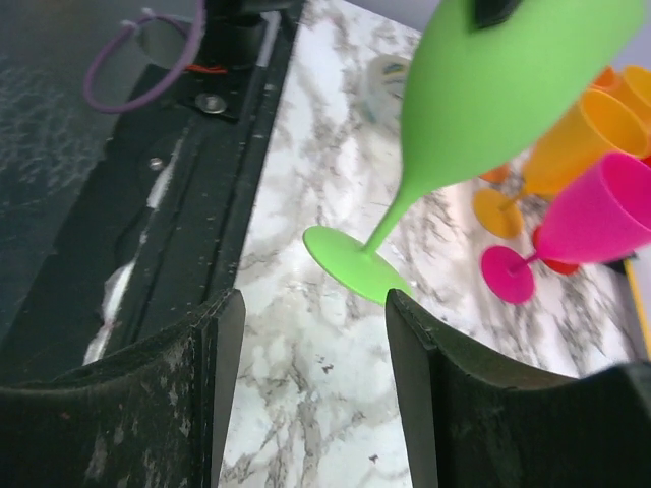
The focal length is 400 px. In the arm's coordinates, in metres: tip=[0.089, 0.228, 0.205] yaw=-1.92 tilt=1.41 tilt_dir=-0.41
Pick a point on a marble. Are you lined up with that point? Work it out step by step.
Marble: pixel (315, 421)
Where the gripper would land if lowered straight down: (240, 394)
Gap right in the image ≈ 0.062 m
Gap up in the image ≈ -0.017 m
Image right, in the arm's axes = (cos(yaw), sin(yaw)) = (cos(-1.92), sin(-1.92)) = (-0.342, -0.940)
Image up, in the arm's axes = (-sin(yaw), cos(yaw)) = (0.940, -0.342)
Move = gap right · image right + gap up · image up = 0.062 · (-0.342, -0.940) + (-0.017) · (0.940, -0.342) = (-0.037, -0.052) m
New position = tip + move = (0.089, 0.228) + (-0.037, -0.052) = (0.052, 0.176) m
Length of the move = √((-0.037)² + (-0.052)²) = 0.064 m
Lined up (within 0.02 m)? 0.064 ≥ 0.02, so no
